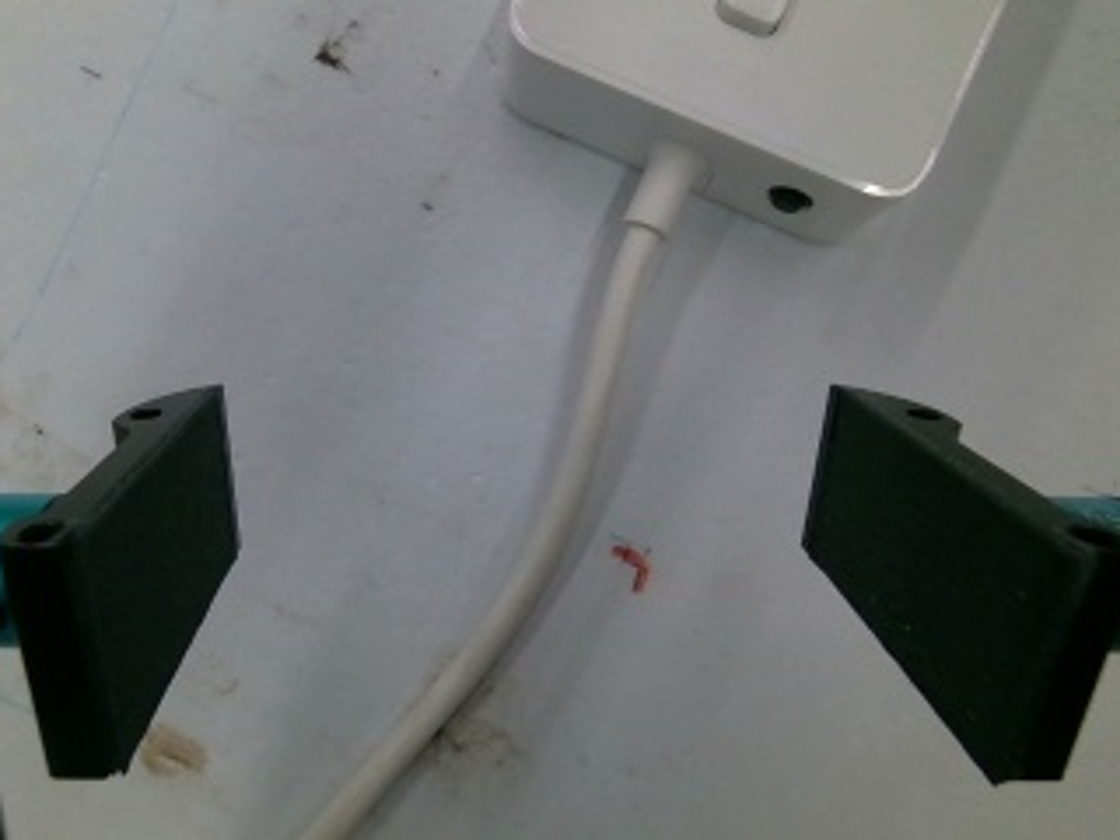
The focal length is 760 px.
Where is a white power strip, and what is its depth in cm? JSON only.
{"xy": [806, 89], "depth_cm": 14.2}
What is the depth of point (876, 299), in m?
0.169
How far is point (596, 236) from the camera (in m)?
0.173
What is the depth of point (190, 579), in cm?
9.3
